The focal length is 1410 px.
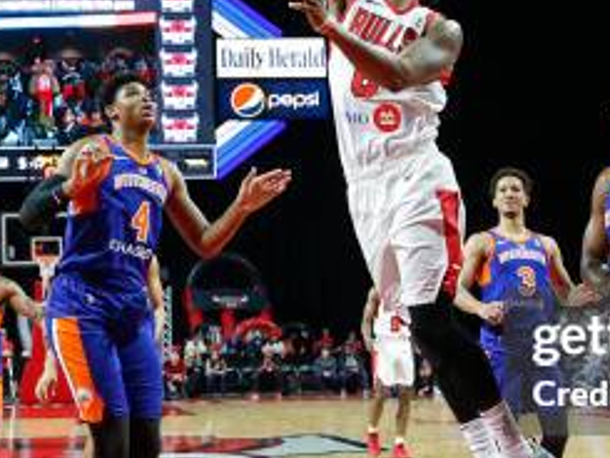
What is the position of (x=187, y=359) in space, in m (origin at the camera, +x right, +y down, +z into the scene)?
(-1.87, 2.09, 22.74)

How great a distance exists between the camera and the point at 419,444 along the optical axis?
1320cm

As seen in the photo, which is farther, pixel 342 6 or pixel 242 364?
pixel 242 364

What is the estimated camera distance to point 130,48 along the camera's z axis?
63.0 feet

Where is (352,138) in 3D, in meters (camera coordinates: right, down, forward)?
(0.16, -0.31, 4.71)

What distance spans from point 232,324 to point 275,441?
35.1ft

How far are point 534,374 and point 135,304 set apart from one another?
568 centimetres

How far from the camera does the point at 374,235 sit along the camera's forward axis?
4.67 meters

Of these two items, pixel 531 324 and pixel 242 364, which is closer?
pixel 531 324

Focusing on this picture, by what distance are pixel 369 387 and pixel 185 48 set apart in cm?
741

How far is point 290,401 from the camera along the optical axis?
21.6 meters

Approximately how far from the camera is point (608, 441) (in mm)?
14260

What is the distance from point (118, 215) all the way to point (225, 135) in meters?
14.8

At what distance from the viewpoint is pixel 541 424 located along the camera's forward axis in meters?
14.1

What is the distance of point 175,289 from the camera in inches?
972

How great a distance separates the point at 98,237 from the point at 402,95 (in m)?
1.33

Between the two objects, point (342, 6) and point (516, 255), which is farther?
point (516, 255)

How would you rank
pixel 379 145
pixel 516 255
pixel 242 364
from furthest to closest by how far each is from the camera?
pixel 242 364, pixel 516 255, pixel 379 145

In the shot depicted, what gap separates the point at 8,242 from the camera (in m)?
21.9

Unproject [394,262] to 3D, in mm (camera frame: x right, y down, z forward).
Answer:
(294, 110, 4611)

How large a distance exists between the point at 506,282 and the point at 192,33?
1198 cm

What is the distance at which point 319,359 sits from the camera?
23.6 meters

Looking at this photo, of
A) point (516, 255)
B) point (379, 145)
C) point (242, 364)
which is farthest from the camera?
point (242, 364)
